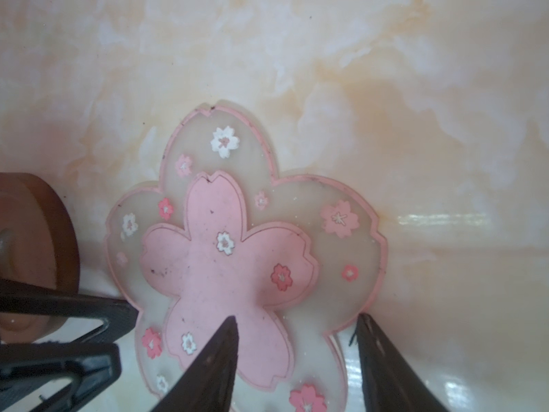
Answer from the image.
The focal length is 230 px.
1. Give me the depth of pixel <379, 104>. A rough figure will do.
3 in.
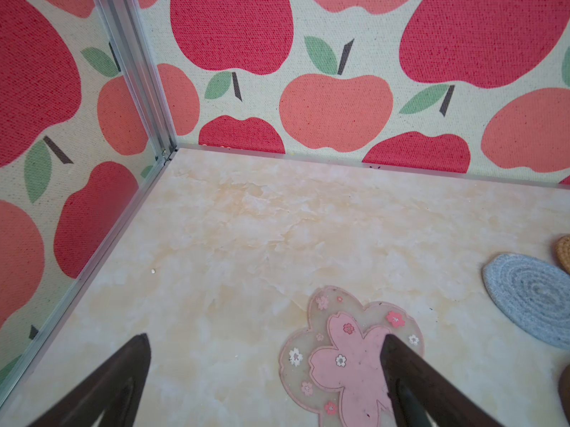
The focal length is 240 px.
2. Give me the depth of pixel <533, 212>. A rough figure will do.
15 in.
